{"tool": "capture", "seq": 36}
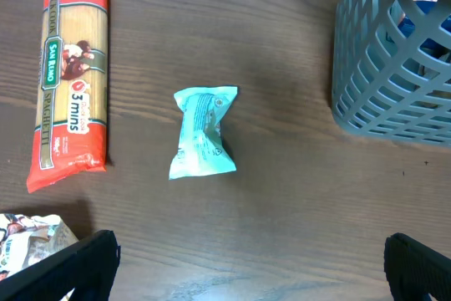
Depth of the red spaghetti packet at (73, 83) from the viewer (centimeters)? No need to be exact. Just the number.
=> 35
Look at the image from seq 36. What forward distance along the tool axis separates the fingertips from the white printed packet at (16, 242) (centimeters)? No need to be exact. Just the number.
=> 15
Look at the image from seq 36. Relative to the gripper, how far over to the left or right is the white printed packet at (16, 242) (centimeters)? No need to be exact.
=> left: 26
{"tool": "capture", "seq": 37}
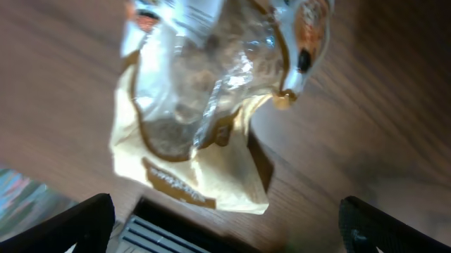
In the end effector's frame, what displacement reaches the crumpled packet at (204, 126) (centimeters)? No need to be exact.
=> left: 1; up: 1; forward: 6
